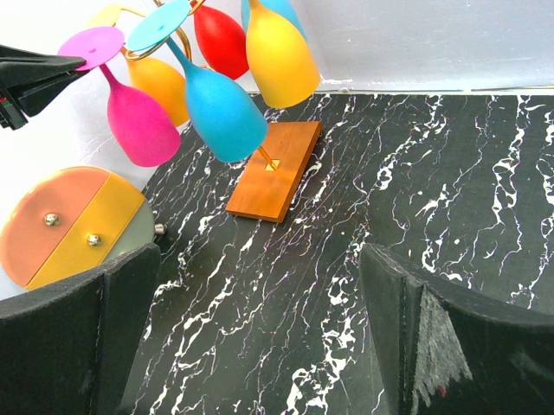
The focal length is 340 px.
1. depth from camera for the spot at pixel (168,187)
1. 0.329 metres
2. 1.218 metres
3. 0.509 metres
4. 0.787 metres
4. 0.787 metres
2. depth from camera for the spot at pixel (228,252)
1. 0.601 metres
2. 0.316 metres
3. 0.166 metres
1. 0.601 metres
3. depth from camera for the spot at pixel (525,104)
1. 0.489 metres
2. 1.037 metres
1. 0.489 metres
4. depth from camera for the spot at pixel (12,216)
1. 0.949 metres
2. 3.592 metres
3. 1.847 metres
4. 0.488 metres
4. 0.488 metres
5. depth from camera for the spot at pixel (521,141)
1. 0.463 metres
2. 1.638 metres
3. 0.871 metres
1. 0.463 metres
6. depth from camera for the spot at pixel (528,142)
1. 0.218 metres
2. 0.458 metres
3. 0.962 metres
2. 0.458 metres
